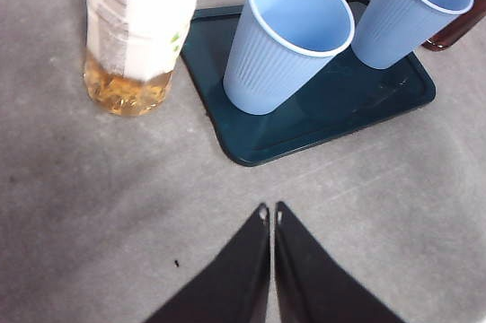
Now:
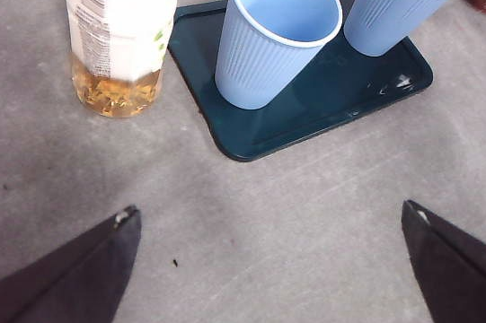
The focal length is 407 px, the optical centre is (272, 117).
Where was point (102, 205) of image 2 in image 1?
[107, 202]
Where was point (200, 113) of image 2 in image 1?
[207, 116]
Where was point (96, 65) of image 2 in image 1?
[111, 63]
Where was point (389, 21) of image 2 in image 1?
[397, 36]
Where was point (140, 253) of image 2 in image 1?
[142, 251]
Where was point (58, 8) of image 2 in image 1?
[72, 4]
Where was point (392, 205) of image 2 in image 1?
[391, 216]
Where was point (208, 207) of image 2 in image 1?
[211, 209]
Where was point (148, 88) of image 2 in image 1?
[158, 88]
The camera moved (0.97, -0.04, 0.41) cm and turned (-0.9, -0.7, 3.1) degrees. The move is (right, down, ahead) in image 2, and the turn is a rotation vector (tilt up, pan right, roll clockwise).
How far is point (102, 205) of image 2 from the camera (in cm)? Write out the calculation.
In image 1: (107, 202)
Lens distortion: small
Without the rotation = (107, 202) rotated by (0.9, 0.7, -3.1) degrees = (118, 204)
Disparity in x = 118 − 102 = 16 px
Pixels from centre = 118 − 272 = -154 px
Depth = (focal length × move right − pixels from centre × move ahead) / disparity = (407 × 0.97 − (-154) × 0.41) / 16 = (394.79 − (-63.14)) / 16 = 457.93 / 16 = 28.6 cm
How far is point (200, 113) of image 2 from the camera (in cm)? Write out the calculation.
In image 1: (207, 116)
Lens distortion: small
Without the rotation = (207, 116) rotated by (0.9, 0.7, -3.1) degrees = (212, 113)
Disparity in x = 212 − 200 = 12 px
Pixels from centre = 212 − 272 = -60 px
Depth = (focal length × move right − pixels from centre × move ahead) / disparity = (407 × 0.97 − (-60) × 0.41) / 12 = (394.79 − (-24.6)) / 12 = 419.39 / 12 = 34.9 cm
